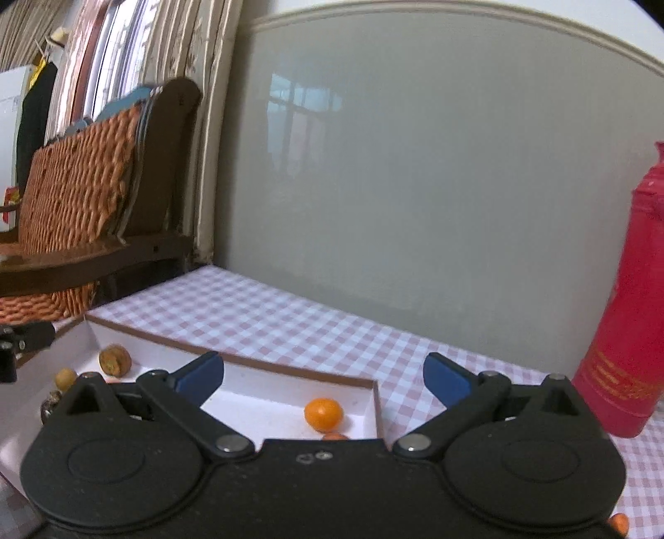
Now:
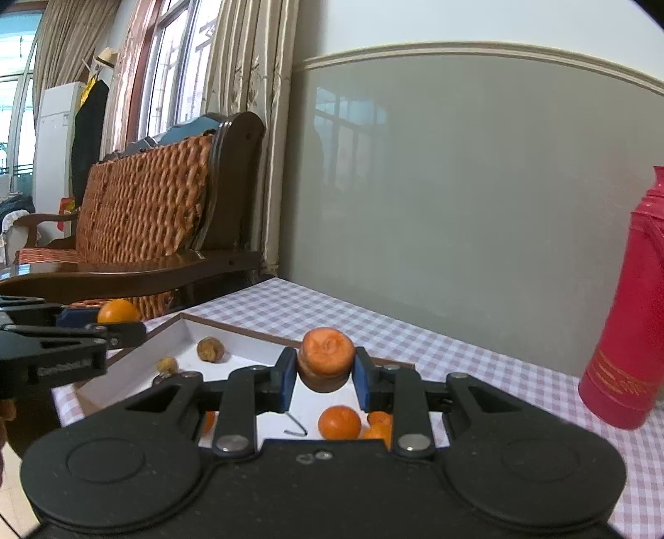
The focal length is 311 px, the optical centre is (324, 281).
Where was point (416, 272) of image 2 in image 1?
[373, 256]
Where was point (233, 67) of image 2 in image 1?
[175, 32]
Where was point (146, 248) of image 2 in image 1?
[72, 236]
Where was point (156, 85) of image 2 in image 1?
[105, 65]
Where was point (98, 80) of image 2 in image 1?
[48, 61]
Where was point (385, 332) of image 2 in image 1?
[337, 330]
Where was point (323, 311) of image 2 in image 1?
[261, 305]
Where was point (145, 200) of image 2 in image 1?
[75, 183]
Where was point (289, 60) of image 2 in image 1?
[235, 20]
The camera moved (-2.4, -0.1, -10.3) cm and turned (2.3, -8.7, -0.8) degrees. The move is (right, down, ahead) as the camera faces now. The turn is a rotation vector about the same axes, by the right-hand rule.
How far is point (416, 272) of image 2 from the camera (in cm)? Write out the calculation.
Match in image 1: (373, 256)
Lens distortion: small
Without the rotation = (373, 256) rotated by (-2.3, 8.7, 0.8) degrees = (423, 269)
Parallax in x = 423 - 416 = 7 px, too small to triangulate
Depth ≈ 58.8 cm
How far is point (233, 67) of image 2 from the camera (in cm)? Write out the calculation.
Match in image 1: (175, 32)
Lens distortion: too large to triangulate
Depth ≈ 67.5 cm
